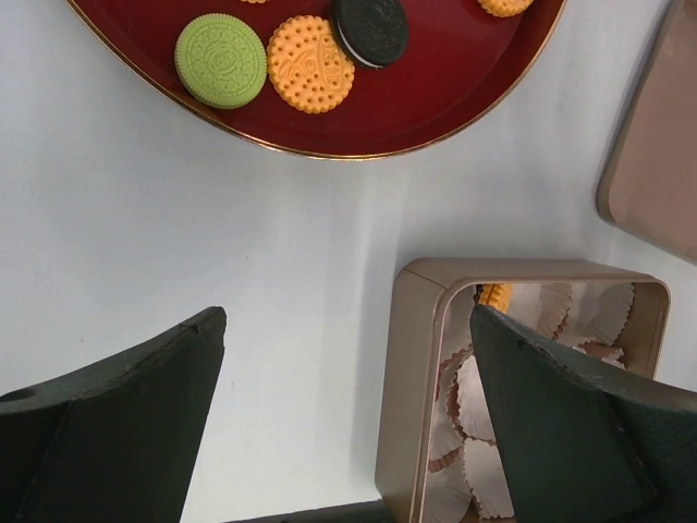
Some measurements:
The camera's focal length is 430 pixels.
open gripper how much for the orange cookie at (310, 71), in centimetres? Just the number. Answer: 4.0
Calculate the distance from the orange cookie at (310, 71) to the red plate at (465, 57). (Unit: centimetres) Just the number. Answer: 10.2
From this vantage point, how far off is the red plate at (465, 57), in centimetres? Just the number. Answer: 26.0
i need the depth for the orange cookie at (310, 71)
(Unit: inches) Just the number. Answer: 8.8
